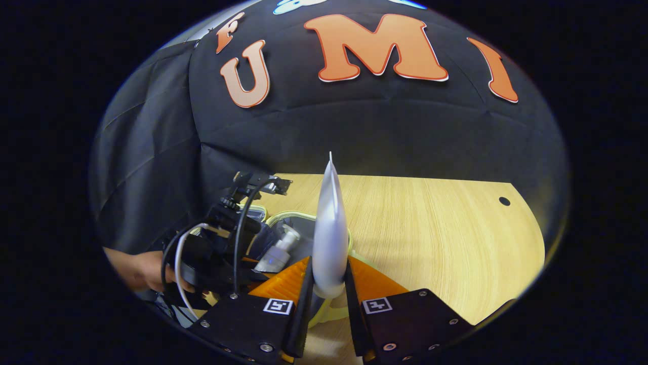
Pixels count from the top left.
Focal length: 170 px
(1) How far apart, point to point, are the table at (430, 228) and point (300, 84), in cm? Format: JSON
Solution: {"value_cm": 58.8}
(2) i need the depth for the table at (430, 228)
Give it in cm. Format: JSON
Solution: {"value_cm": 33.8}
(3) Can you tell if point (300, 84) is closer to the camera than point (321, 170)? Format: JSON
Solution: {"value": true}
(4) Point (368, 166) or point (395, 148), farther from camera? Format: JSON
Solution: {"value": "point (368, 166)"}
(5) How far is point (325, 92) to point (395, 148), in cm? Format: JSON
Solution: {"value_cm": 29.1}
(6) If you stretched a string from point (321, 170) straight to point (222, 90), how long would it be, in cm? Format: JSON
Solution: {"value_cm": 59.4}
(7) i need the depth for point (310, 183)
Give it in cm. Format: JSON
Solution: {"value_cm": 61.3}
